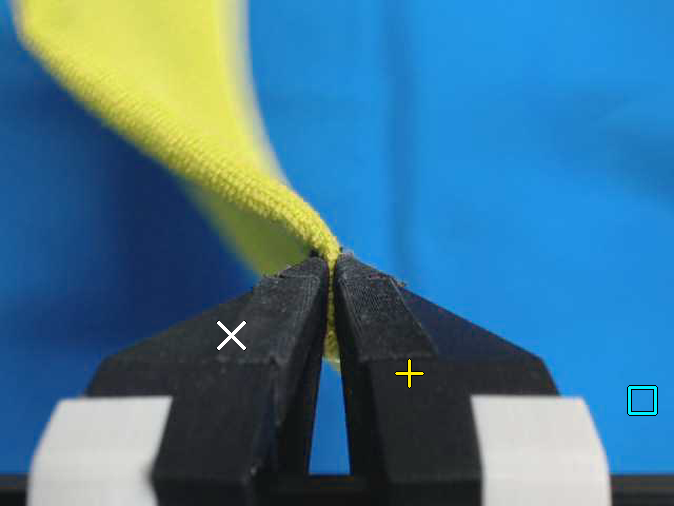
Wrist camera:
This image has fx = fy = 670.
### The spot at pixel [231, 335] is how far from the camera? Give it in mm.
103

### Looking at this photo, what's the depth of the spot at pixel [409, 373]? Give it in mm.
91

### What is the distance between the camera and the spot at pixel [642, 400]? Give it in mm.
325

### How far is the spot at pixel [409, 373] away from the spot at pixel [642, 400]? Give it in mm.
280

